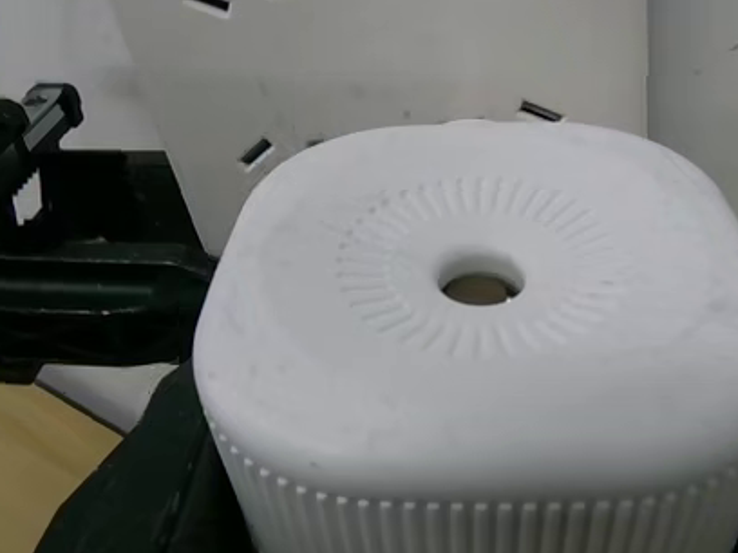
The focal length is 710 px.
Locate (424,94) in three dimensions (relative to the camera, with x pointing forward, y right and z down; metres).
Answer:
(0.110, 0.009, -0.028)

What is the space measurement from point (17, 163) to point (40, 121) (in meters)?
0.017

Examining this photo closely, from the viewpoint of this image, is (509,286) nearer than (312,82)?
Yes

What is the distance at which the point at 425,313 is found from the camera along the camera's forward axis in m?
0.067

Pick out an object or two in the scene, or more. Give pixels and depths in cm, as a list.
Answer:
- mosquito repellent heater [494,389]: 5.9 cm

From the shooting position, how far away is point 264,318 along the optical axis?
67 mm

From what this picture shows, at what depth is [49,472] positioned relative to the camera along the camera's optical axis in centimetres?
46.4

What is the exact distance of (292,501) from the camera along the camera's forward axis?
2.41 inches

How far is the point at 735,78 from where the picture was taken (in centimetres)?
13.6

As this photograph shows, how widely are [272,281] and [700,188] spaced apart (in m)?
0.049

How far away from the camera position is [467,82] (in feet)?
0.354

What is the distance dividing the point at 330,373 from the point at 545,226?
30mm

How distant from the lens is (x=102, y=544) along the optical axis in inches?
2.45

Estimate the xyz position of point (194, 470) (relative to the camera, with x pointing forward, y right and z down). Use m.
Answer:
(0.069, -0.017, 0.019)

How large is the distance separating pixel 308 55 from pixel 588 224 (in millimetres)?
55

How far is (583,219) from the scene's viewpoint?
2.99 inches

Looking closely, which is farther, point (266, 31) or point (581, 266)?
point (266, 31)

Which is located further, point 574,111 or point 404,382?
point 574,111
